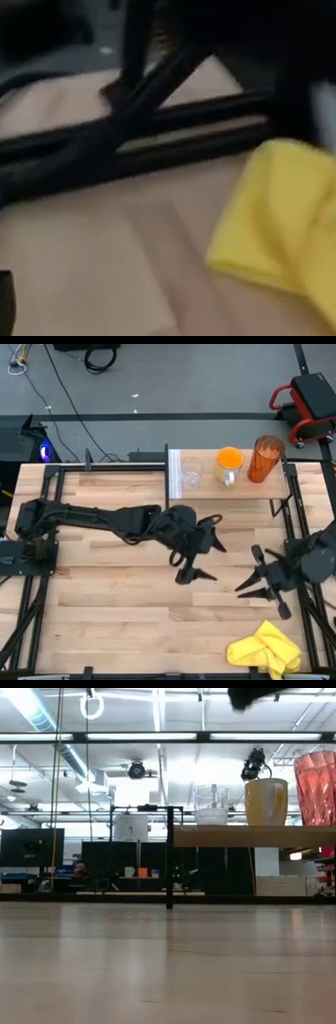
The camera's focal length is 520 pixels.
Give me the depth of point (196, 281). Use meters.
Roughly 0.422 m.
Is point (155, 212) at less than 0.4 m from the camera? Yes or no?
No.
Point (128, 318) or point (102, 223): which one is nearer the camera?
Point (128, 318).
